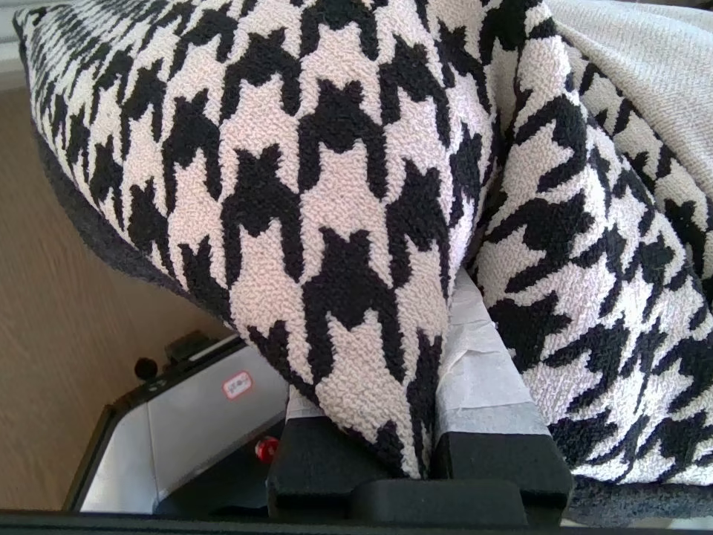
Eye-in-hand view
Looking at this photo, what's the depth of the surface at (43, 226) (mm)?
634 millimetres
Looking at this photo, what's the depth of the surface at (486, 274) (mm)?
114 millimetres
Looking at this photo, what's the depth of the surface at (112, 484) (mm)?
439 millimetres
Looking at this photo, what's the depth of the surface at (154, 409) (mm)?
457 millimetres
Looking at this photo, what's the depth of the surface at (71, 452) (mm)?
658 millimetres
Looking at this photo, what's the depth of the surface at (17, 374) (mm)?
640 millimetres
